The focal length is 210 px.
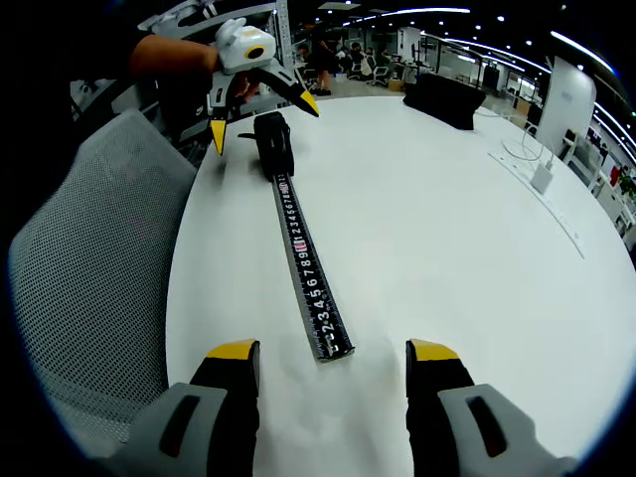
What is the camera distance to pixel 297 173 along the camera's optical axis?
28.6cm

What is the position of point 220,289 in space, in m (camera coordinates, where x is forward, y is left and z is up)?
(0.179, 0.101, -0.043)

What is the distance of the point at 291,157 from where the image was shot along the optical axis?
26.1cm

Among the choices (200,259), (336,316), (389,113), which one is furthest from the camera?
(389,113)

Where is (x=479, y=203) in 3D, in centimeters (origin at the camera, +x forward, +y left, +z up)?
(22.8, -20.8, 5.5)

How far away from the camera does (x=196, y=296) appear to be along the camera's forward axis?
6.90 inches

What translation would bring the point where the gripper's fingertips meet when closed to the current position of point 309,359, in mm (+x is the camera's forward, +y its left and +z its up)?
(13, 16, -23)

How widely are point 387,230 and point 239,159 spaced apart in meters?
0.289

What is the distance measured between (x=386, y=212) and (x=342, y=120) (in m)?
0.311

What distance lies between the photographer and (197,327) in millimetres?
155

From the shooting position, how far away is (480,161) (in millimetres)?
299

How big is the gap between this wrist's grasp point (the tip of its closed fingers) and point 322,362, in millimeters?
27

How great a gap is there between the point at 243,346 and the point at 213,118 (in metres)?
0.280

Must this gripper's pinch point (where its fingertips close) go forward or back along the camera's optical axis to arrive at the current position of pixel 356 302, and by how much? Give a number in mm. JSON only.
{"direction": "forward", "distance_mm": 39}

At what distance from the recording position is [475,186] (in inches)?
9.90

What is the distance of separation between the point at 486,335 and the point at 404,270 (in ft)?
0.327

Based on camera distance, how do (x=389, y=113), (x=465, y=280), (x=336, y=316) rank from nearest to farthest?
(x=336, y=316), (x=465, y=280), (x=389, y=113)

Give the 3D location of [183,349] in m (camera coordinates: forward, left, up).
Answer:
(0.141, 0.129, -0.096)

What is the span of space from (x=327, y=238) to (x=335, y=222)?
2.3 cm

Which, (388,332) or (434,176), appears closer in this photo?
(388,332)

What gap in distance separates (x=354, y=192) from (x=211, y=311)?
0.204m

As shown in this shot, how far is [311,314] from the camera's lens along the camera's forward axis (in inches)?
5.72

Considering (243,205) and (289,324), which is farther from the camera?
(243,205)

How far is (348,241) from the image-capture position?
0.204 metres

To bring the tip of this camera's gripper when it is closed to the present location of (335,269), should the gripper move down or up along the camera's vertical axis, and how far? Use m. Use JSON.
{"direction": "up", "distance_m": 0.039}

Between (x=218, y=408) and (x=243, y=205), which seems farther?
(x=243, y=205)

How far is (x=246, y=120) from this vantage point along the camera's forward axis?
1.640 feet
